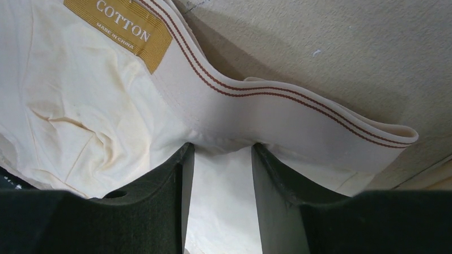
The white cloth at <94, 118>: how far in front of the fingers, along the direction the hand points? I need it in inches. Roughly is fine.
Close to 1 inch.

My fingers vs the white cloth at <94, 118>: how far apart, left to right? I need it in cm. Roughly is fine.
From here, 9 centimeters left.

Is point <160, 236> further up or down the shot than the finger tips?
Point <160, 236> is further down in the shot.

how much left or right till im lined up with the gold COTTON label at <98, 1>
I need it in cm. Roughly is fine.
6 centimeters left.

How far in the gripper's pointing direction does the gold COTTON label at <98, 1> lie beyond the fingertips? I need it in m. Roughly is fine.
Roughly 0.03 meters.

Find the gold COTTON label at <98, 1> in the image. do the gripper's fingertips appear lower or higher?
The gripper's fingertips are lower in the image.

